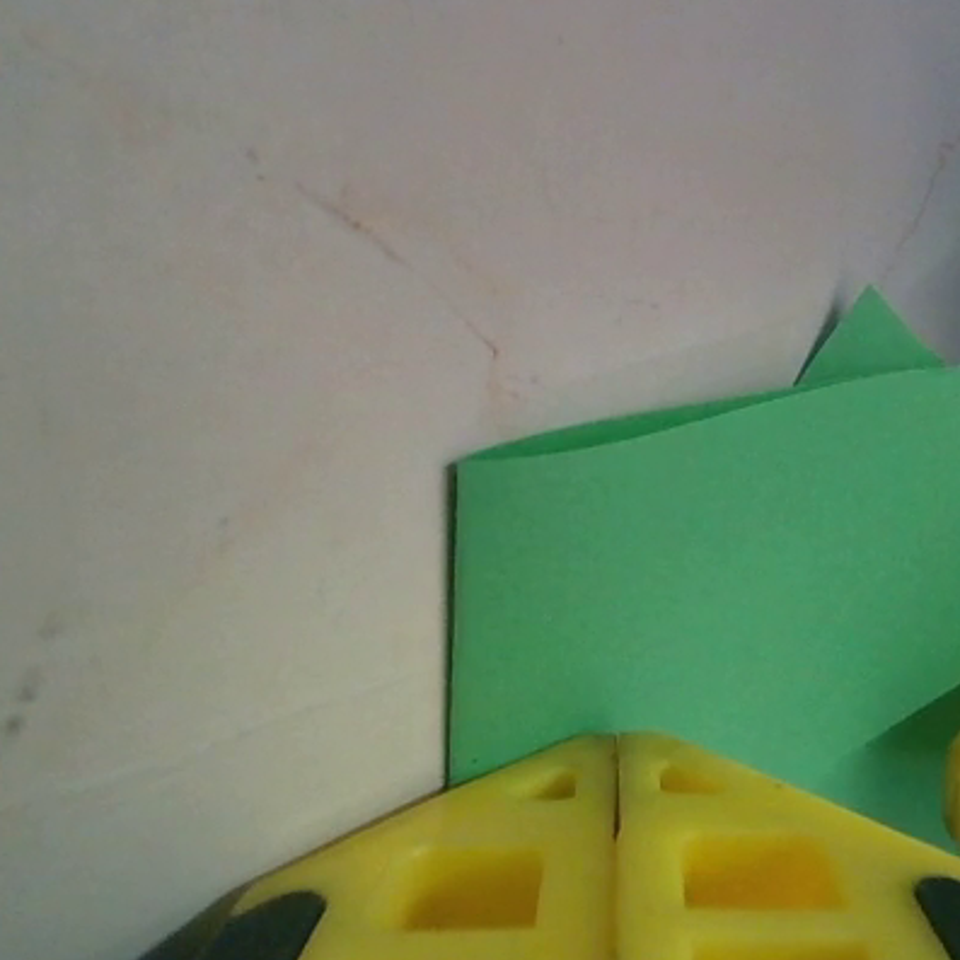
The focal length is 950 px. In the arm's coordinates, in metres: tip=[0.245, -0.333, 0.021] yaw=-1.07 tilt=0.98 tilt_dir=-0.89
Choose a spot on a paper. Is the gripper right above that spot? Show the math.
Paper: at (748, 552)
Going straight down, the gripper lands at: (573, 763)
Offset right in the image ≈ 0.016 m
Offset up in the image ≈ 0.020 m
Image right, in the arm's axes = (cos(yaw), sin(yaw)) = (cos(-1.07), sin(-1.07)) = (0.480, -0.877)
Image up, in the arm's axes = (-sin(yaw), cos(yaw)) = (0.877, 0.480)
Move = offset right × image right + offset up × image up = 0.016 × (0.480, -0.877) + 0.020 × (0.877, 0.480) = (0.025, -0.004) m
Target = tip + move = (0.245, -0.333) + (0.025, -0.004) = (0.270, -0.337) m
Length of the move = √(0.025² + (-0.004)²) = 0.025 m
Lined up (within 0.02 m)? 0.025 ≥ 0.02, so no
